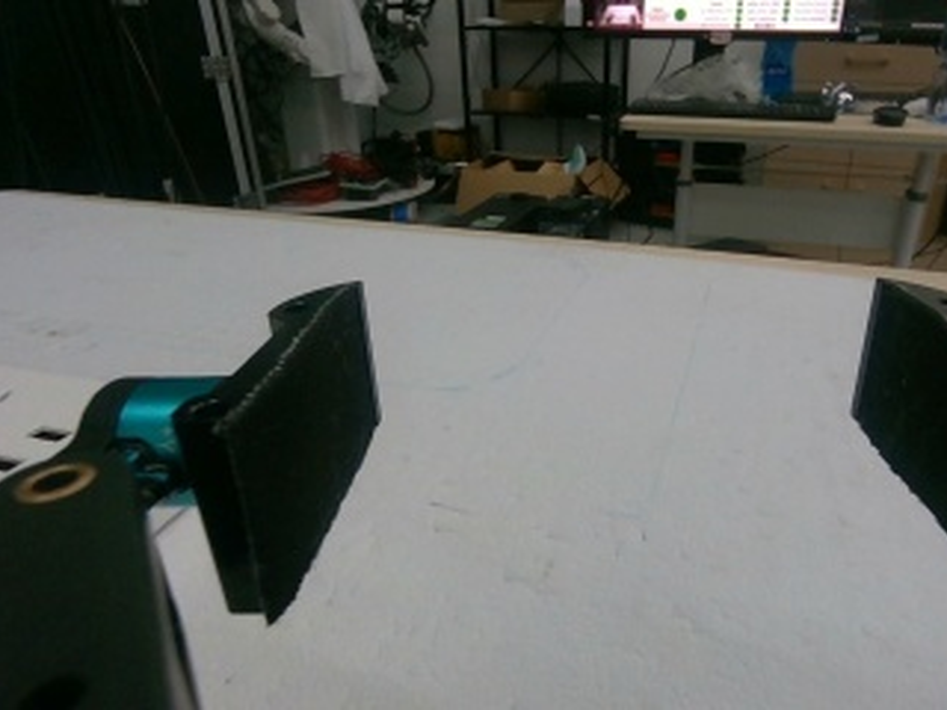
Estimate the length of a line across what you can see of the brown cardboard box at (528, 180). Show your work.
Real span ≈ 66.7 cm
Edges: (461, 184), (618, 175)
Span in the image = √((618 - 461)² + (184 - 175)²) = 157 px
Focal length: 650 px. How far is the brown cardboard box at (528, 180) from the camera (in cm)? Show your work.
Depth = focal length · real span / span in the image = 650 · 66.7 / 157 = 276.1 cm
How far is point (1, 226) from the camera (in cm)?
48.7
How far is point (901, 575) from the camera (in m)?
0.18
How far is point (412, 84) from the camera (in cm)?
331.0
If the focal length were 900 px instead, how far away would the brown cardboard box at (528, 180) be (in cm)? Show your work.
Depth = focal length · real span / span in the image = 900 · 66.7 / 157 = 382.4 cm
